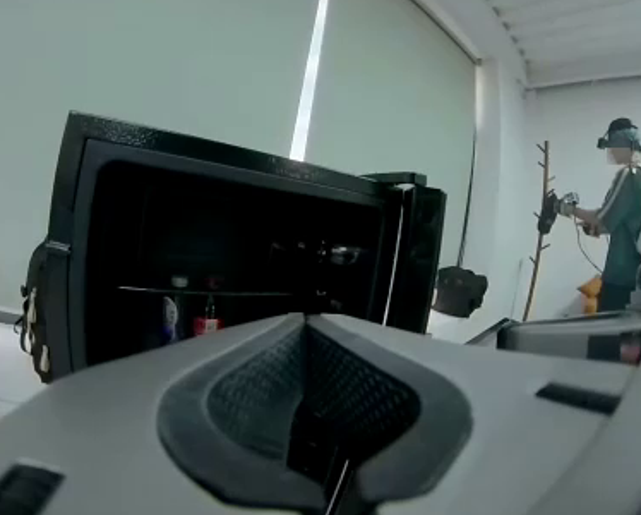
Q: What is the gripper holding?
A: Nothing visible
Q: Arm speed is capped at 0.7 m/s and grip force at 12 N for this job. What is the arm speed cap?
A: The arm speed cap is 0.7 m/s.
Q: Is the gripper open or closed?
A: The gripper's jaws look closed, with their tips meeting.
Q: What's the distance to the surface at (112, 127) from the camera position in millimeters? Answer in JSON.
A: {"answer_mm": 155}
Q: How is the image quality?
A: The image is somewhat soft, and the inside of the black cabinet is very dark.
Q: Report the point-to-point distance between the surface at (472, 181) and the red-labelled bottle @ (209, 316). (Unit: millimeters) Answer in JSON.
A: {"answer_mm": 2361}
